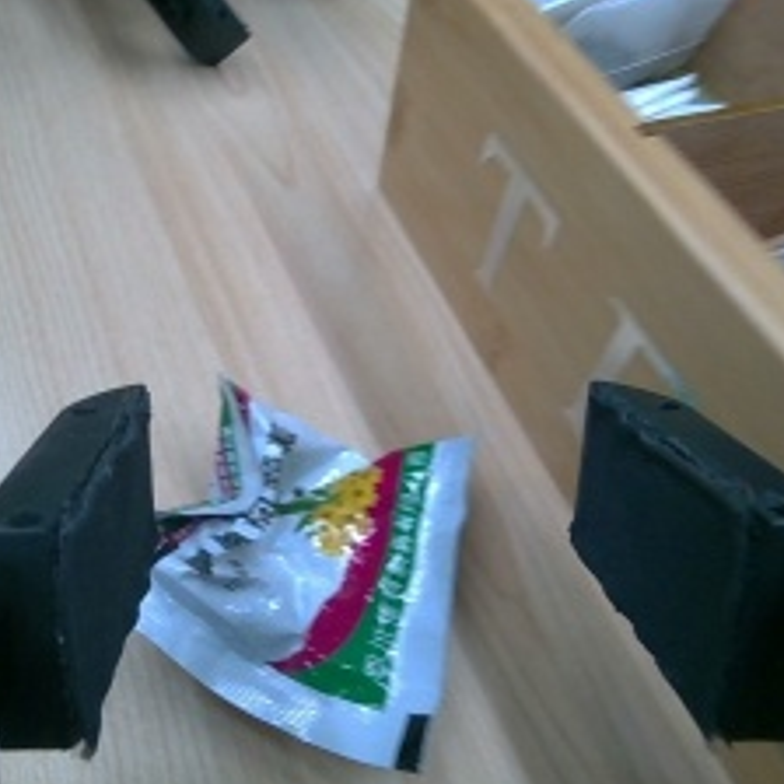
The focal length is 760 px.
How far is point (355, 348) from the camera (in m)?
0.20
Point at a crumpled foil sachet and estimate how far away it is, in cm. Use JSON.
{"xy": [316, 568], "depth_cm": 15.3}
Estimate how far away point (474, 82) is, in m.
0.17
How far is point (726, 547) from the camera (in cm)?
7.1
